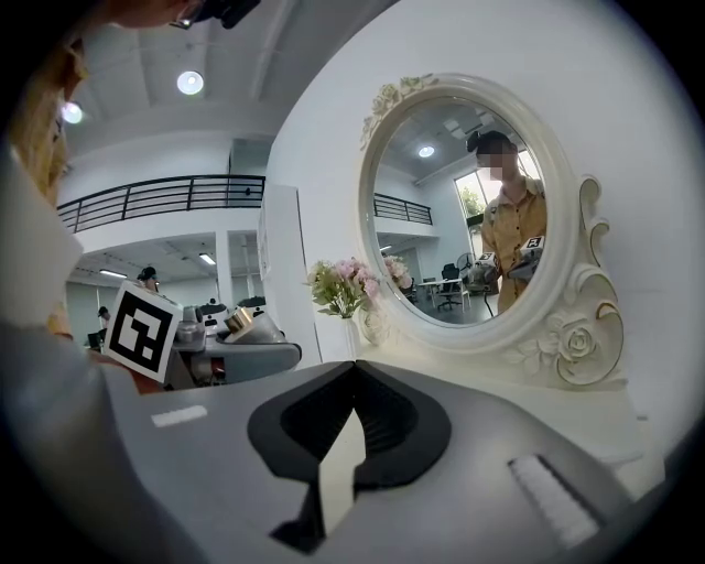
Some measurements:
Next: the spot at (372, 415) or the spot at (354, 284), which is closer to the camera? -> The spot at (372, 415)
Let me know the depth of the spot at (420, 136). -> 12.9 in
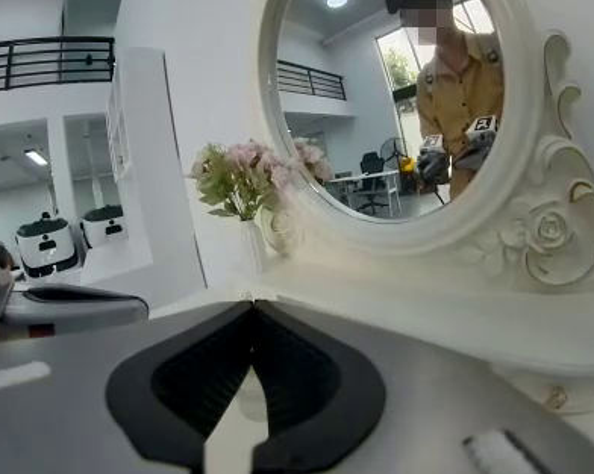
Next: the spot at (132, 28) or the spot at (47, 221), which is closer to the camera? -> The spot at (132, 28)
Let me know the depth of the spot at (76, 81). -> 66.8 in
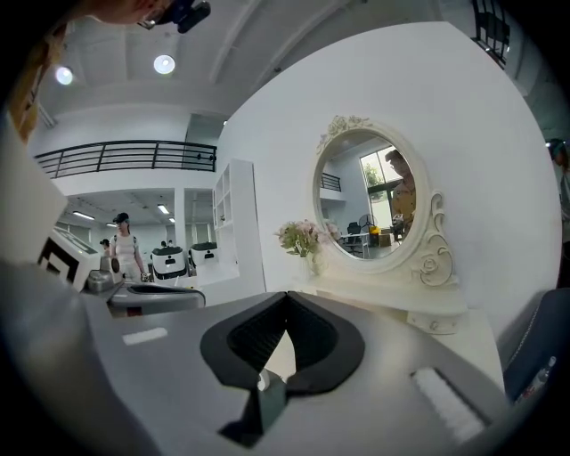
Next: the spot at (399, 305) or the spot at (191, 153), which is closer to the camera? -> The spot at (399, 305)
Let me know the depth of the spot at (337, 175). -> 24.1 in
